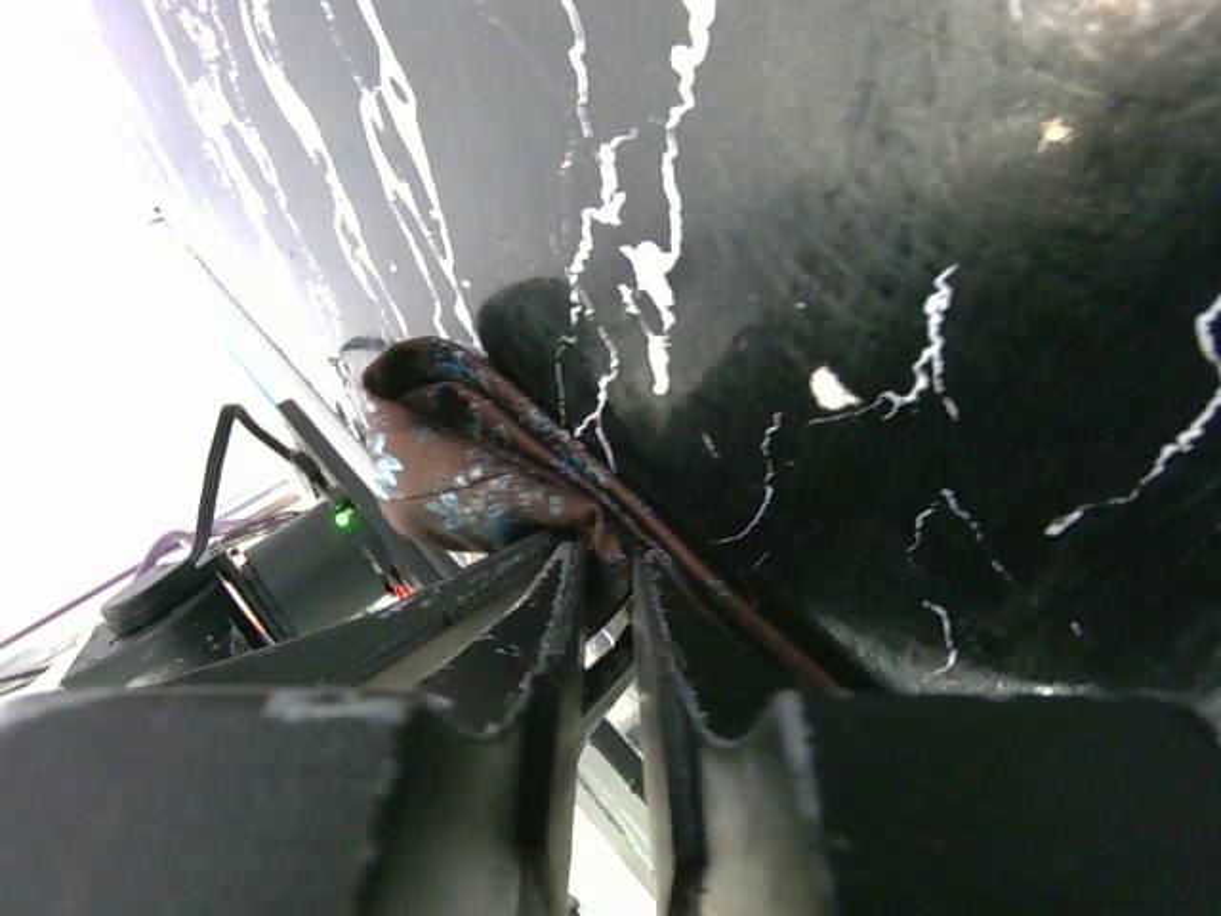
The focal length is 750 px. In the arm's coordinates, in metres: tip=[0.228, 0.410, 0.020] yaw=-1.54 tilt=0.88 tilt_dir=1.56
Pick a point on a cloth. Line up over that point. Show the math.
Cloth: at (481, 472)
Where the gripper would land: (644, 539)
Error right in the image ~ -0.028 m
Error up in the image ~ 0.011 m
Image right, in the arm's axes = (cos(yaw), sin(yaw)) = (cos(-1.54), sin(-1.54)) = (0.031, -1.000)
Image up, in the arm's axes = (-sin(yaw), cos(yaw)) = (1.000, 0.031)
Move = error right * image right + error up * image up = -0.028 * (0.031, -1.000) + 0.011 * (1.000, 0.031) = (0.010, 0.028) m
Target = tip + move = (0.228, 0.410) + (0.010, 0.028) = (0.238, 0.438) m
Length of the move = sqrt(0.010**2 + 0.028**2) = 0.030 m
Lined up before moving (within 0.02 m)? 0.030 >= 0.02, so no
